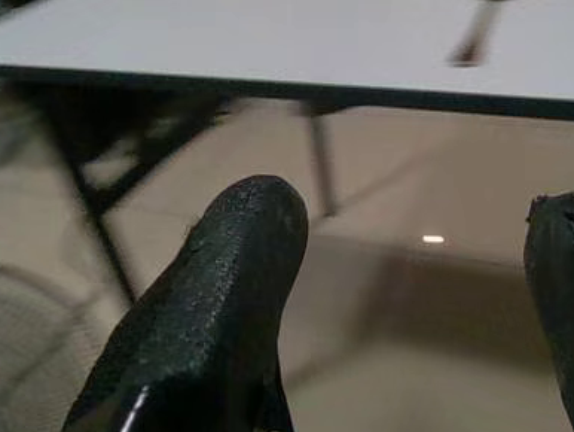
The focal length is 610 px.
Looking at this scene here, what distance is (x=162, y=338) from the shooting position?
0.211 feet

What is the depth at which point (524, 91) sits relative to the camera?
331 millimetres

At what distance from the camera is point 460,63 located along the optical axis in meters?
0.37

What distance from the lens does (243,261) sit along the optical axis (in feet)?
0.25

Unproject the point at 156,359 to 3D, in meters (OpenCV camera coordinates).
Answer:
(-0.012, 0.014, 0.062)

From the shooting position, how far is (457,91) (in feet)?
1.13

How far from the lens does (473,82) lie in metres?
0.35

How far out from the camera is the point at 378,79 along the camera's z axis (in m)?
0.38

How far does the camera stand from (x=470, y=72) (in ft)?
1.18

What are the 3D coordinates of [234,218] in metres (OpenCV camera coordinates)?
(-0.007, 0.000, 0.085)

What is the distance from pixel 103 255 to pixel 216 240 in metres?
0.64

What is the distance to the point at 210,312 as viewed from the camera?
0.218ft

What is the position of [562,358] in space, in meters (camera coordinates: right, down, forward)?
(0.037, 0.019, 0.079)
